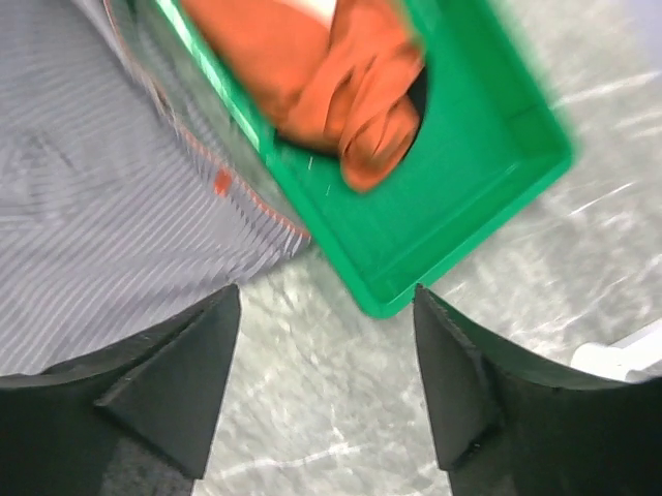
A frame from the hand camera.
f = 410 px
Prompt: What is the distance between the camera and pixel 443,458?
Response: Around 106 mm

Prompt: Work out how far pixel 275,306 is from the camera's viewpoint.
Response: Around 336 mm

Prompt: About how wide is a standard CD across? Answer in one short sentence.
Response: A standard CD is about 12 centimetres across.

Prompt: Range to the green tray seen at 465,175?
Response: Around 389 mm

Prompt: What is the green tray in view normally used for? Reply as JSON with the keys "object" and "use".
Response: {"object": "green tray", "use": "holding or carrying items"}

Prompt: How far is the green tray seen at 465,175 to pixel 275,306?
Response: Around 217 mm

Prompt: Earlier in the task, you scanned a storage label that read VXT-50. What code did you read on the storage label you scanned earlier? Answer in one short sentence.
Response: The storage label read VXT-50.

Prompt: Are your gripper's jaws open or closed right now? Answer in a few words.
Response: They are open.

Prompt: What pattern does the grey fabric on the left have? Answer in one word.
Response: Striped

